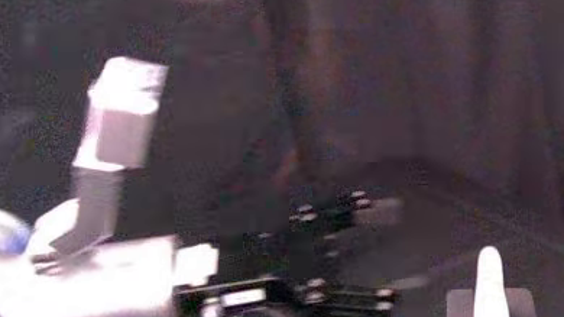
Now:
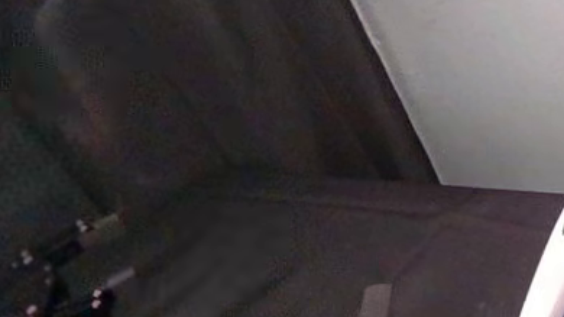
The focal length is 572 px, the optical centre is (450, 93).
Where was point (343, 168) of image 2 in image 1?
[529, 203]
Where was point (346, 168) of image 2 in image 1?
[532, 204]
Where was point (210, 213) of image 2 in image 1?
[414, 208]
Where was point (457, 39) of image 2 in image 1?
out of view
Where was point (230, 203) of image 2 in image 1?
[437, 205]
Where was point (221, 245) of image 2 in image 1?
[437, 254]
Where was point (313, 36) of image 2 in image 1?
[554, 60]
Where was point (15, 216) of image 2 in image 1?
[231, 136]
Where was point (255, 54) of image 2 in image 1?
[492, 57]
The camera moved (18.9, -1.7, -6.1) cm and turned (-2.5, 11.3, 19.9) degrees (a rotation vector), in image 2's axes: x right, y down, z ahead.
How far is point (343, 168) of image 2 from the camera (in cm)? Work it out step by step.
In image 1: (529, 203)
Lens distortion: small
Corrected for the turn = (529, 203) rotated by (2.5, -11.3, -19.9) degrees = (446, 163)
Shift in x = 446 - 343 = 103 px
Pixels from centre = 446 - 450 = -4 px
Depth = (focal length * move right - pixels from centre * move ahead) / shift = (572 * 18.9 - (-4) * (-6.1)) / 103 = (10810.8 - 24.4) / 103 = 10786.4 / 103 = 104.7 cm
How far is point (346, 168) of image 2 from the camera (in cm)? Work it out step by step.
In image 1: (532, 204)
Lens distortion: small
Corrected for the turn = (532, 204) rotated by (2.5, -11.3, -19.9) degrees = (449, 163)
Shift in x = 449 - 346 = 103 px
Pixels from centre = 449 - 450 = -1 px
Depth = (focal length * move right - pixels from centre * move ahead) / shift = (572 * 18.9 - (-1) * (-6.1)) / 103 = (10810.8 - 6.1) / 103 = 10804.7 / 103 = 104.9 cm
